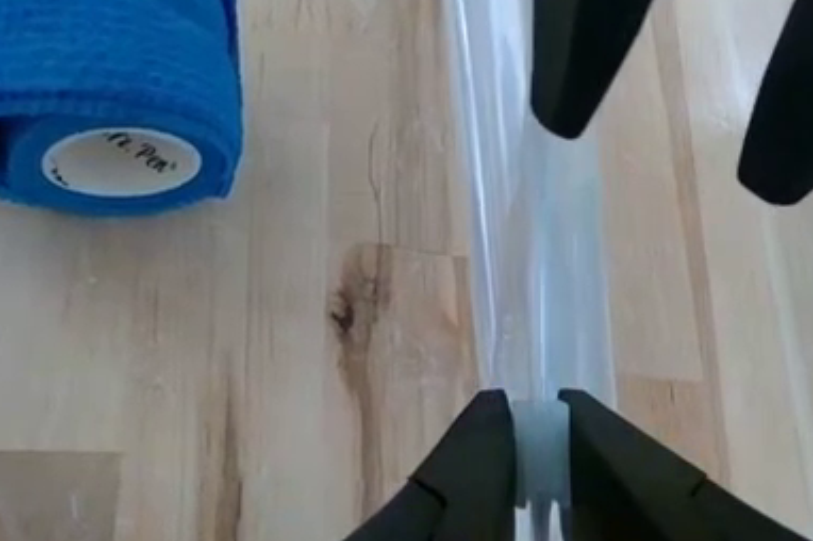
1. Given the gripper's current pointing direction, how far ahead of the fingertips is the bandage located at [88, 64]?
0.029 m
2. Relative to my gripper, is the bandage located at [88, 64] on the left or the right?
Left
